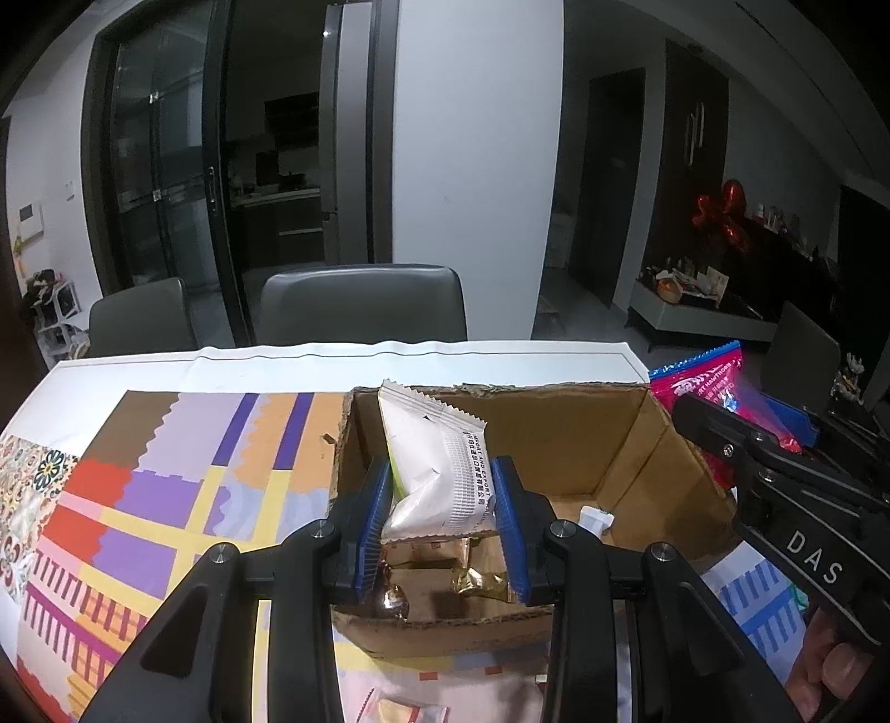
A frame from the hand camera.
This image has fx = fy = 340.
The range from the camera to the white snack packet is 97 mm.
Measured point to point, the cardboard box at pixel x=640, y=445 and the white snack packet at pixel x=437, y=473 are 223 mm apart.
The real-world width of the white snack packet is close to 31 mm.
